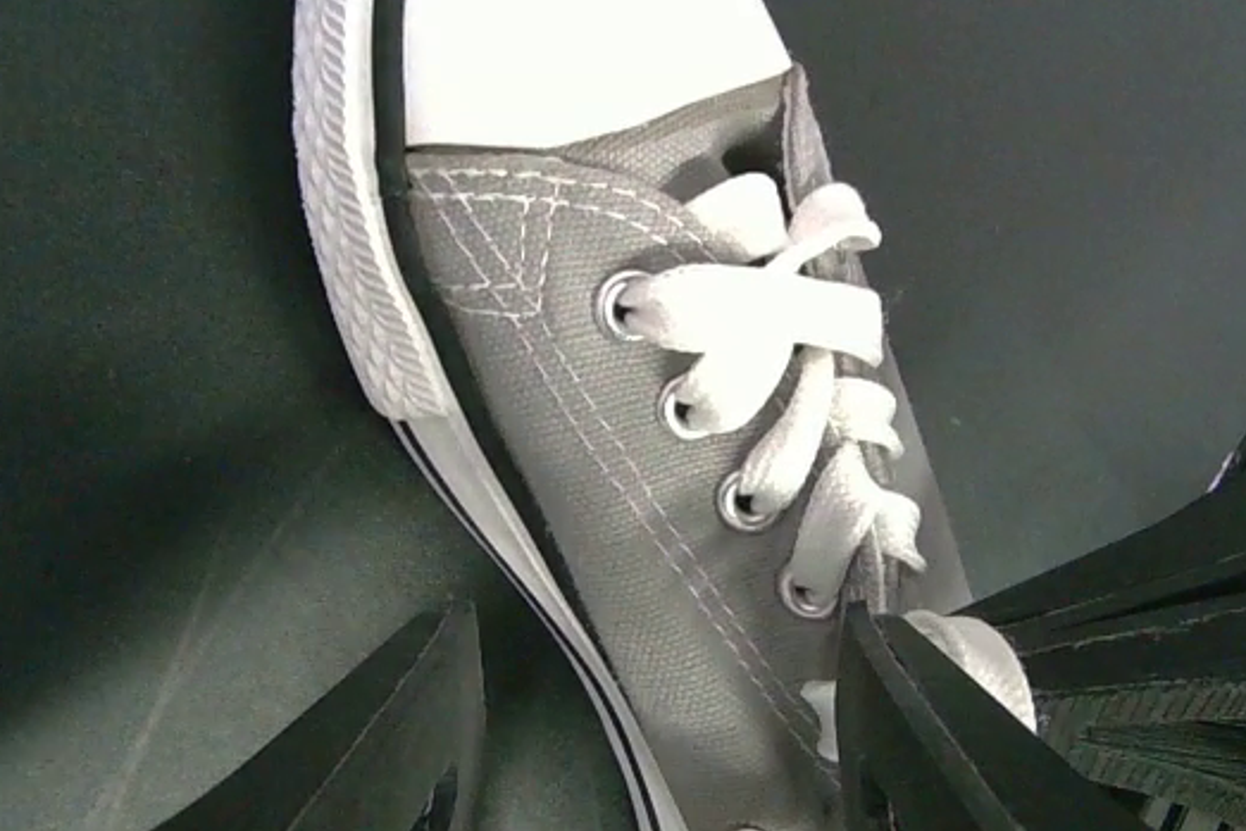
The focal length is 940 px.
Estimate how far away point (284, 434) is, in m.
0.14
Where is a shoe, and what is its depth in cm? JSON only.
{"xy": [589, 236], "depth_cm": 11.8}
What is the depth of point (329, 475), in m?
0.14
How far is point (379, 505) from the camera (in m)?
0.14
